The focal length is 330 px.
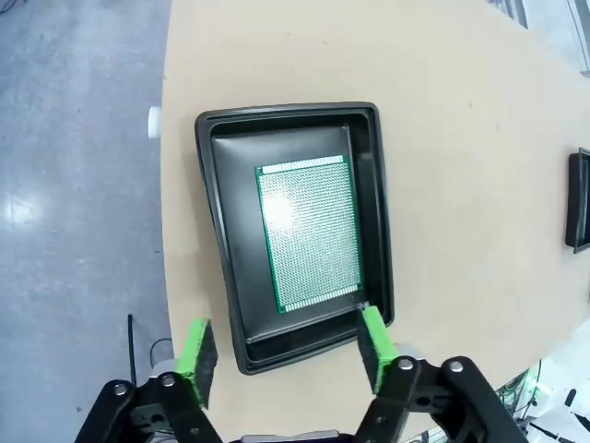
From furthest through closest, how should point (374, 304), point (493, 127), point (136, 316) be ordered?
point (136, 316)
point (493, 127)
point (374, 304)

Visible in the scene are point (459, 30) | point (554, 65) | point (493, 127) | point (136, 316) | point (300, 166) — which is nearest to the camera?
point (300, 166)

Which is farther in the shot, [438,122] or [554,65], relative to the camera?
[554,65]

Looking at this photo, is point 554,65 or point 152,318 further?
point 152,318

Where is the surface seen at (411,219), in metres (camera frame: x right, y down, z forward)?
(0.114, -0.007, 0.308)

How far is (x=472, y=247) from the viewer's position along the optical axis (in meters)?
0.350

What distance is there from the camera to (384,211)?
0.258 meters

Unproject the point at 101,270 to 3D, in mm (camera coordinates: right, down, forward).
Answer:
(-628, 147, 966)

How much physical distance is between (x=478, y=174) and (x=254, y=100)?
0.266 metres

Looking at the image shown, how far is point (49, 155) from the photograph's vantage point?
847 mm

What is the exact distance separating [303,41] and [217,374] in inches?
11.19

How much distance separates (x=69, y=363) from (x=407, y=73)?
1.296 metres

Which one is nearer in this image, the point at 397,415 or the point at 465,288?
the point at 397,415

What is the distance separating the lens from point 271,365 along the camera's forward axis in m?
0.241

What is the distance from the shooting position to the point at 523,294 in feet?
1.371

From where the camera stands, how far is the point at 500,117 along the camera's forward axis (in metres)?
0.349

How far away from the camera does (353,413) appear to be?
316 millimetres

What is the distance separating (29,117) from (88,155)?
263 millimetres

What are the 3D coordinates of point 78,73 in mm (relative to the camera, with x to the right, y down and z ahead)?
(-692, -492, 839)

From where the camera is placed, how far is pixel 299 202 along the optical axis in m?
0.262

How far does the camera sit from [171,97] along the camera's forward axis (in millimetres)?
216

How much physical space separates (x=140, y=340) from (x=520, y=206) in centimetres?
114.9

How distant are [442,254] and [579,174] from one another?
0.365 m
